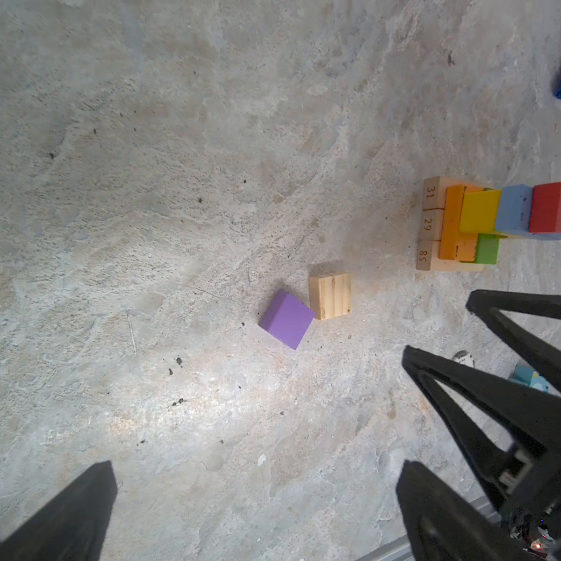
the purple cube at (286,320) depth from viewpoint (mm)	222
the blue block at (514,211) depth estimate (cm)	22.1
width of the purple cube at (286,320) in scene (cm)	3.2
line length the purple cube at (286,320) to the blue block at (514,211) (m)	0.176
